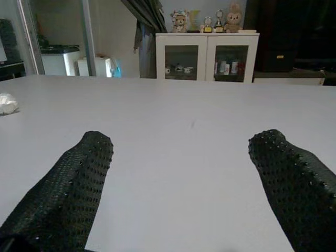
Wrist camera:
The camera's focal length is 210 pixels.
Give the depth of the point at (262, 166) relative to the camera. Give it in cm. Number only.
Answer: 9.5
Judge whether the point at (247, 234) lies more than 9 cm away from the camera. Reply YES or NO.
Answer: YES
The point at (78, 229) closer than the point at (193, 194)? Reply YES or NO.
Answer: YES
